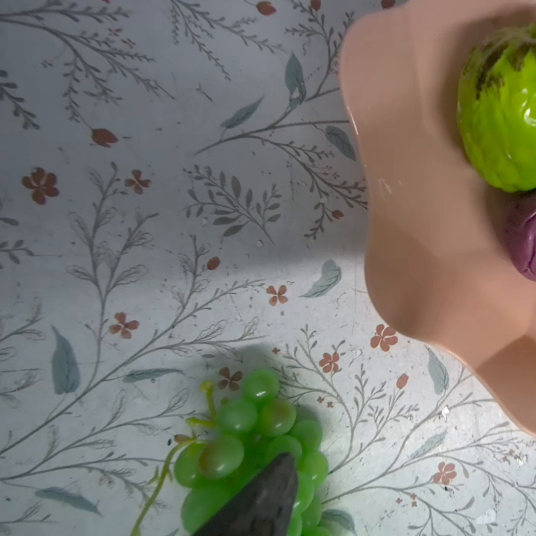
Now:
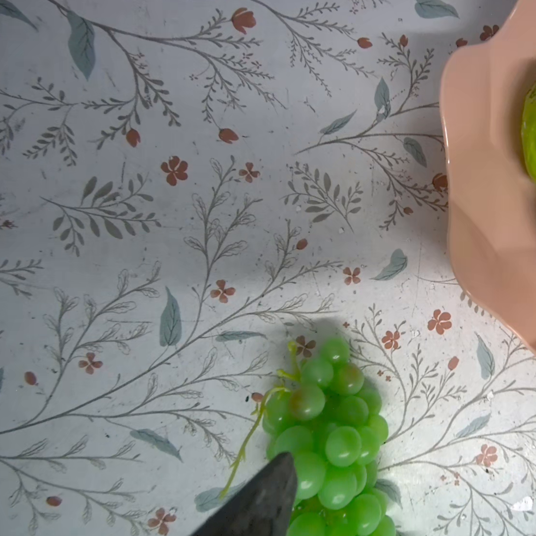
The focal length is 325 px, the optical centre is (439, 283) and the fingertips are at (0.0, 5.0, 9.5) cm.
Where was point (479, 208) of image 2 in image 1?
[411, 211]
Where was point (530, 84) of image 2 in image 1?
[465, 56]
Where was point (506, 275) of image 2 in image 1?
[450, 286]
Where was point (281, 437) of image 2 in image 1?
[195, 496]
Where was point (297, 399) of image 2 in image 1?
[208, 454]
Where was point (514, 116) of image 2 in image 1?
[449, 95]
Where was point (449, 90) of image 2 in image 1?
[352, 73]
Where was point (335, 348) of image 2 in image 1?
[260, 383]
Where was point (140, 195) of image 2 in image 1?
[1, 219]
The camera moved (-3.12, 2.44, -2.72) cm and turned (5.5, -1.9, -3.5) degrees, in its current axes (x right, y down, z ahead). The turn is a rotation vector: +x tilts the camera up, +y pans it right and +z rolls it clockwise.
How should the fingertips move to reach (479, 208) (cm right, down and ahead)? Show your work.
In image 1: (411, 211)
Lens distortion: small
Without the rotation = (411, 211) rotated by (-5.5, 1.9, 3.5) degrees = (426, 242)
Disparity in x = 426 - 479 = -53 px
Pixels from centre = 426 - 439 = -13 px
Depth = (focal length * move right - pixels from centre * move ahead) / disparity = (325 * (-3.12) - (-13) * (-2.72)) / (-53) = (-1014 - 35.36) / (-53) = -1049.36 / (-53) = 19.8 cm
Right of the camera ≈ 2.4 cm
Down from the camera ≈ -4.3 cm
Offset = (right, down, depth) - fingertips = (2.4, -4.3, 19.8) - (0.0, 5.0, 9.5) = (2.4, -9.3, 10.3) cm
Would the fingertips close on that exact spot? no
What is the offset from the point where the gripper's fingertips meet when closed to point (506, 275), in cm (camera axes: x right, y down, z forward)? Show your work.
In image 1: (450, 286)
Lens distortion: small
Without the rotation = (450, 286) rotated by (-5.5, 1.9, 3.5) degrees = (460, 318)
Disparity in x = 460 - 506 = -46 px
Pixels from centre = 460 - 439 = 21 px
Depth = (focal length * move right - pixels from centre * move ahead) / disparity = (325 * (-3.12) - 21 * (-2.72)) / (-46) = (-1014 - (-57.12)) / (-46) = -956.88 / (-46) = 20.8 cm
Right of the camera = (x - centre x) * depth / focal length = (506 - 439) * 20.8 / 325 = 4.3 cm
Down from the camera = (y - centre y) * depth / focal length = (275 - 283) * 20.8 / 325 = -0.5 cm
Offset = (right, down, depth) - fingertips = (4.3, -0.5, 20.8) - (0.0, 5.0, 9.5) = (4.3, -5.5, 11.3) cm
Would the fingertips close on that exact spot? no
